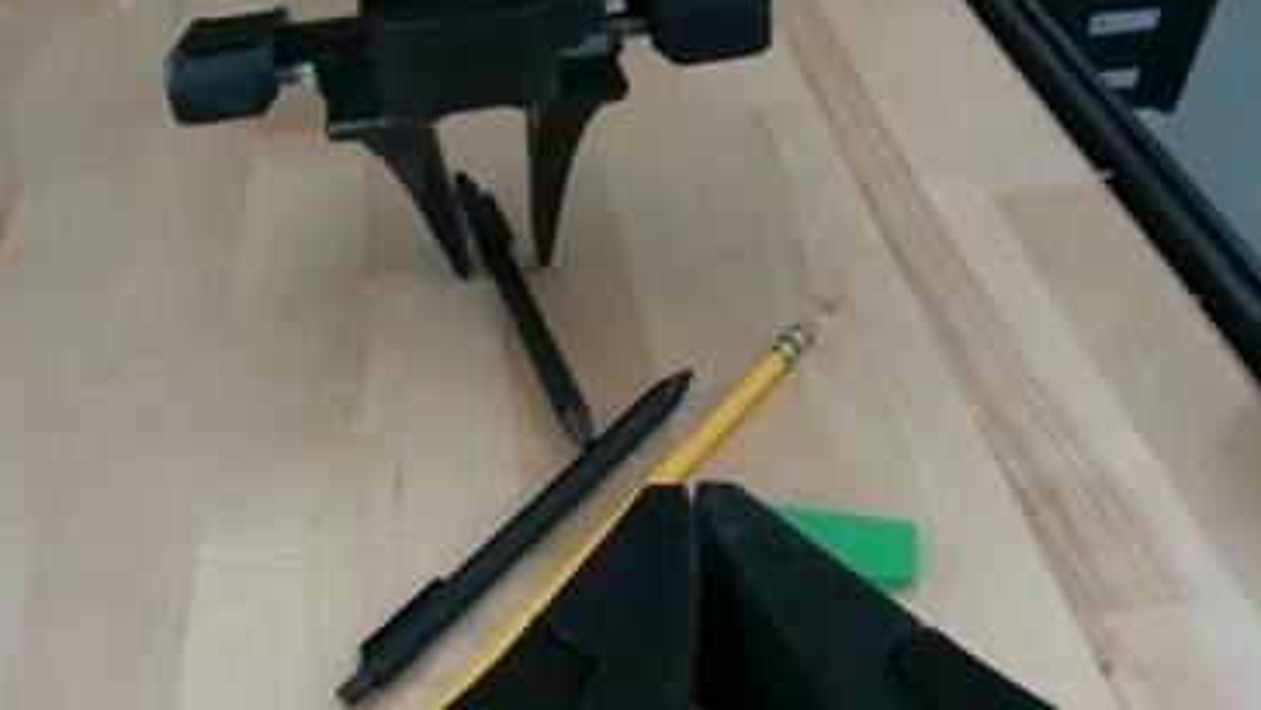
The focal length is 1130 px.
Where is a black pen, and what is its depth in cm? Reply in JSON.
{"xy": [452, 593], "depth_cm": 30.2}
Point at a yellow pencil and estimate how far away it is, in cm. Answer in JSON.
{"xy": [791, 348], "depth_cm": 36.7}
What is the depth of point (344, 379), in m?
0.372
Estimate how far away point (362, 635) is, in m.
0.302
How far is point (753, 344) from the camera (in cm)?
37.4
